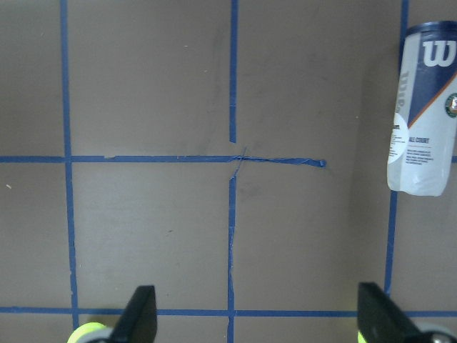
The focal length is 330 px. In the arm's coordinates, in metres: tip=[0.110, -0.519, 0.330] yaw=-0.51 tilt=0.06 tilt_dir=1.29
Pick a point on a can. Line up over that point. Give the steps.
Can: pixel (419, 160)
Spot straight below the gripper: (243, 200)
Offset right in the image: about 0.223 m
Offset up in the image: about 0.057 m
Image right, in the arm's axes = (cos(yaw), sin(yaw)) = (cos(-0.51), sin(-0.51)) = (0.873, -0.488)
Image up, in the arm's axes = (-sin(yaw), cos(yaw)) = (0.488, 0.873)
Move = offset right * image right + offset up * image up = 0.223 * (0.873, -0.488) + 0.057 * (0.488, 0.873) = (0.222, -0.059) m
New position = tip + move = (0.110, -0.519) + (0.222, -0.059) = (0.332, -0.578) m
Length of the move = sqrt(0.222^2 + (-0.059)^2) = 0.230 m
Lined up before the move (within 0.02 m)? 0.230 >= 0.02, so no
